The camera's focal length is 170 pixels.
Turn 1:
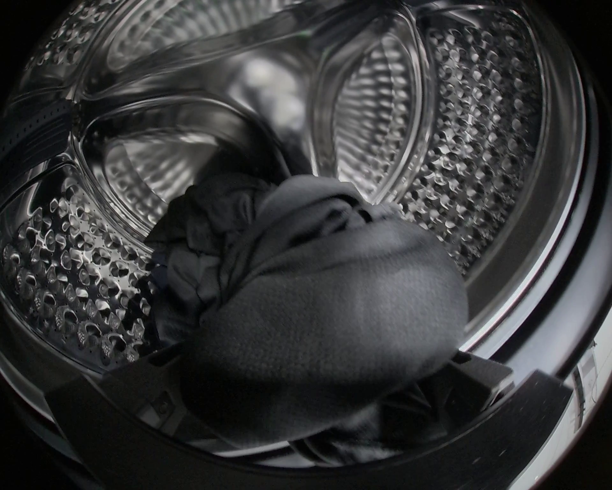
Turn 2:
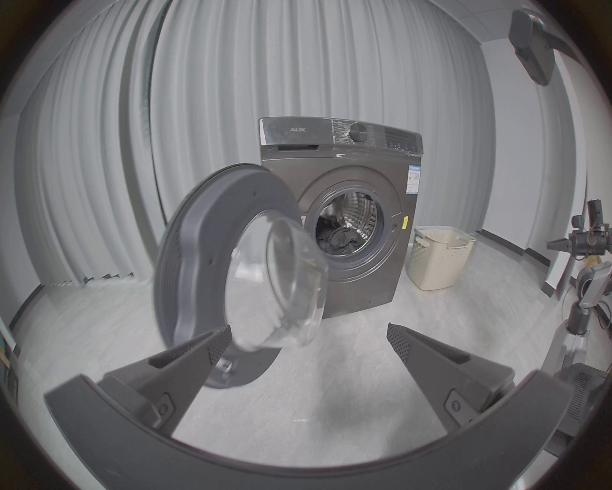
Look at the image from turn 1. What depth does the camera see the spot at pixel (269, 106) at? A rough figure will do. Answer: 13 cm
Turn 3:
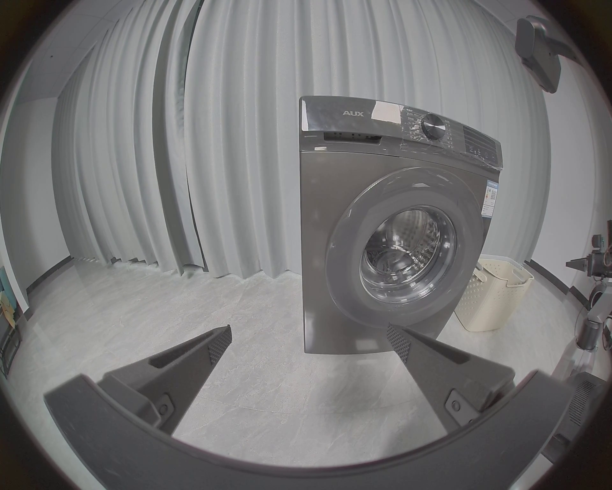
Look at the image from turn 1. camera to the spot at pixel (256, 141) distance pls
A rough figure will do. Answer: 15 cm
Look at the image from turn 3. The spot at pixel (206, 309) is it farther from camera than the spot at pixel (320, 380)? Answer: yes
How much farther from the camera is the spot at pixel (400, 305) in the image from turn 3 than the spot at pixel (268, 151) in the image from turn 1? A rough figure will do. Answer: 32 cm
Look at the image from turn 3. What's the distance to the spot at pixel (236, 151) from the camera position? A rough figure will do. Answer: 81 cm
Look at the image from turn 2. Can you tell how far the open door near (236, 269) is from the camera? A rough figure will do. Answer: 22 cm
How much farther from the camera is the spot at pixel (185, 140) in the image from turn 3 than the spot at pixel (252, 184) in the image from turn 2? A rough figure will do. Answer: 48 cm
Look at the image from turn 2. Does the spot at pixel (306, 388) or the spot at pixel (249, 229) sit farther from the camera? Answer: the spot at pixel (306, 388)
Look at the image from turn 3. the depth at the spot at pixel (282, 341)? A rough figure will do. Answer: 68 cm
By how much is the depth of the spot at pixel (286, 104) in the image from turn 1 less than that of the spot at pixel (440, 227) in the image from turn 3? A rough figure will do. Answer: 27 cm
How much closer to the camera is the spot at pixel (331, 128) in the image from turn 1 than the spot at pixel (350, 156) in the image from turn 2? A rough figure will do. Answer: 31 cm
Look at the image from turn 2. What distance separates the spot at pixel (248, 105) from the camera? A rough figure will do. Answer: 76 cm
